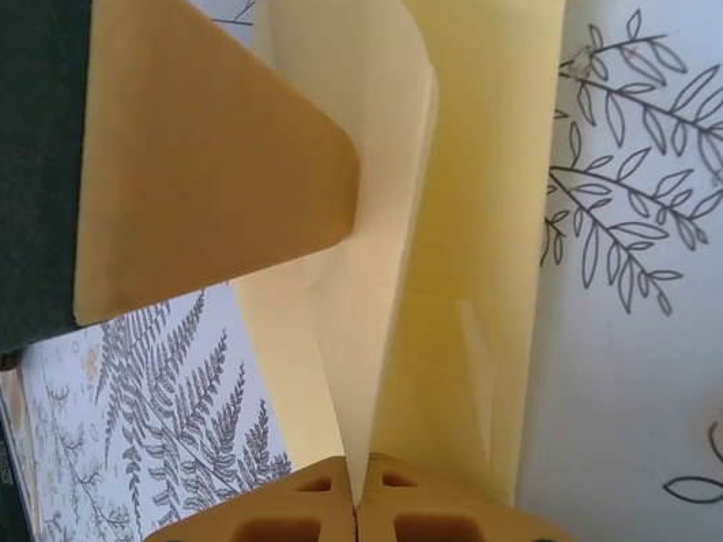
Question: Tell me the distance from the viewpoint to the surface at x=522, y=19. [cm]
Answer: 8.1 centimetres.

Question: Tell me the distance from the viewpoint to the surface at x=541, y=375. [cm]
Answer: 7.9 centimetres.

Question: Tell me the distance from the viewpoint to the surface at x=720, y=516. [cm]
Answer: 6.2 centimetres.

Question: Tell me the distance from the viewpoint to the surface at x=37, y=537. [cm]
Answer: 29.6 centimetres.

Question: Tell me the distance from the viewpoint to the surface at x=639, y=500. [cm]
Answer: 6.9 centimetres.

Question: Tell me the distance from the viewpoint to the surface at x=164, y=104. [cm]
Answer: 5.2 centimetres.

